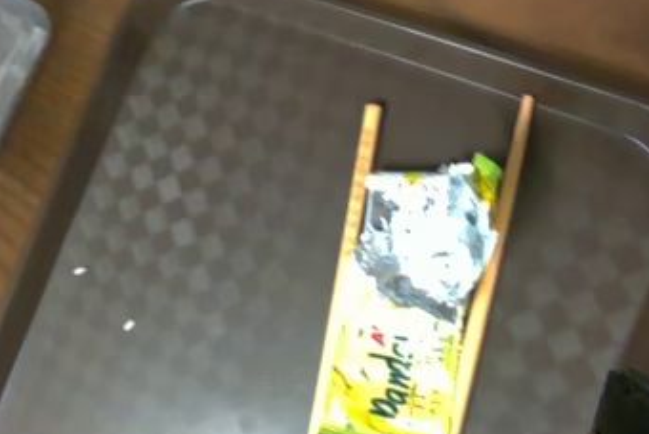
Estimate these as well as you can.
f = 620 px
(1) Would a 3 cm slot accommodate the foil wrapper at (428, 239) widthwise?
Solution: No.
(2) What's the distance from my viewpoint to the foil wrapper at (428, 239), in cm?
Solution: Around 26.6 cm.
